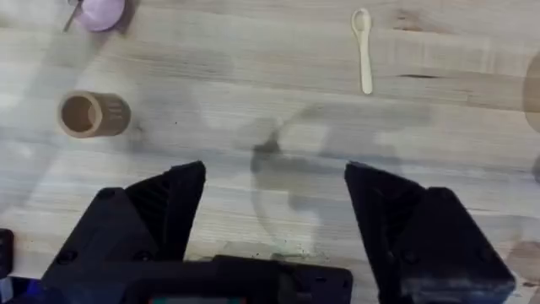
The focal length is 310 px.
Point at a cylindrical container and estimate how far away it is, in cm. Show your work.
Position in the image: (94, 113)
Edges: (94, 92), (94, 136)
Span in the image = 136 - 92 = 44 px
Actual span ≈ 5.4 cm
Distance = focal length * actual span / span in the image = 310 * 5.4 / 44 = 38.0 cm
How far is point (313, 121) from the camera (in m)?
0.423
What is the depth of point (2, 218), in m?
0.451
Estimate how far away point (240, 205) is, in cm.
43.8
